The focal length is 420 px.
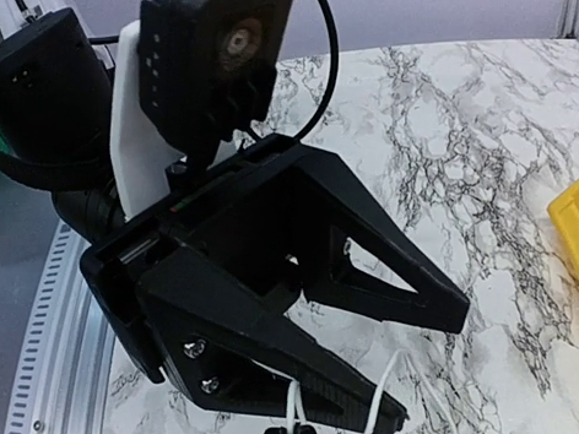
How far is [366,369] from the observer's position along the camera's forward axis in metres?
0.327

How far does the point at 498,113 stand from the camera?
0.493 m

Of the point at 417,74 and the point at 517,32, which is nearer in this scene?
the point at 417,74

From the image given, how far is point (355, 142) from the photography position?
1.629 ft

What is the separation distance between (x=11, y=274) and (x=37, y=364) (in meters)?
0.153

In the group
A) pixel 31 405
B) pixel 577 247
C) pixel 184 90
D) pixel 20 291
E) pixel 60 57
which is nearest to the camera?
pixel 184 90

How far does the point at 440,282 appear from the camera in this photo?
13.0 centimetres

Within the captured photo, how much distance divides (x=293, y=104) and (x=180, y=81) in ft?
1.600

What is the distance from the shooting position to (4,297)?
0.443m

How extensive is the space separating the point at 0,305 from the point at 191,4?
0.514m

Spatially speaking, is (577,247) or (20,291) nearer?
(577,247)

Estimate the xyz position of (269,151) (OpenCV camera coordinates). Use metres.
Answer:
(-0.008, -0.027, 0.175)

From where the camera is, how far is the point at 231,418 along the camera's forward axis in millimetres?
318

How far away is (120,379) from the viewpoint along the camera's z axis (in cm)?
35.3

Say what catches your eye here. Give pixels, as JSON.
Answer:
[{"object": "thin pale cable", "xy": [293, 406]}]

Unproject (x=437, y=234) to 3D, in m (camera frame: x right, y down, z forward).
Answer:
(0.144, 0.017, 0.396)

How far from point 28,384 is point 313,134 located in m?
0.440

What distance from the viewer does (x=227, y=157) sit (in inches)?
6.49
